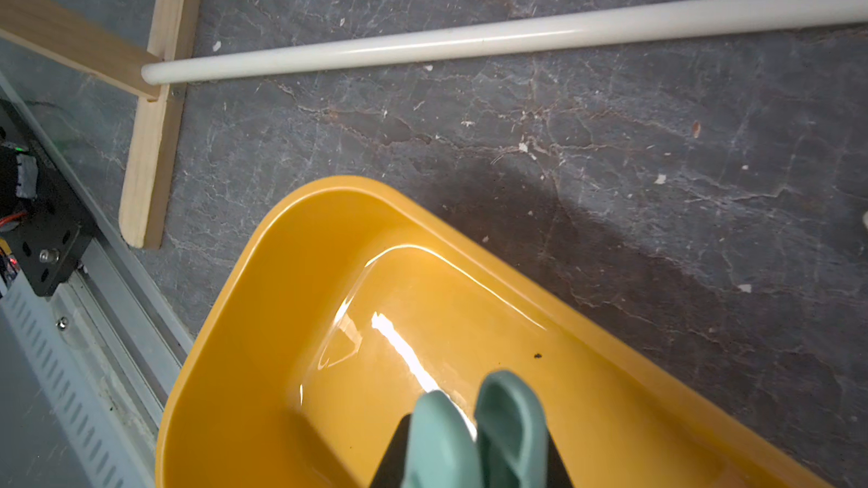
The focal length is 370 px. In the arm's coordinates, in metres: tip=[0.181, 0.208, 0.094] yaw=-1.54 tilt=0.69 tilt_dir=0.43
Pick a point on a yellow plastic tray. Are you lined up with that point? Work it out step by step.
Yellow plastic tray: pixel (365, 310)
Where the gripper would land if lowered straight down: (515, 377)
Gap right in the image ≈ -0.082 m
Gap up in the image ≈ 0.028 m
Image right, in the arm's axes = (cos(yaw), sin(yaw)) = (cos(-1.54), sin(-1.54)) = (0.031, -1.000)
Image up, in the arm's axes = (-sin(yaw), cos(yaw)) = (1.000, 0.031)
Move = gap right × image right + gap up × image up = -0.082 × (0.031, -1.000) + 0.028 × (1.000, 0.031) = (0.025, 0.083) m
Goal = tip + move = (0.181, 0.208) + (0.025, 0.083) = (0.206, 0.291) m
Length of the move = √(0.025² + 0.083²) = 0.087 m
Lined up (within 0.02 m)? 0.087 ≥ 0.02, so no
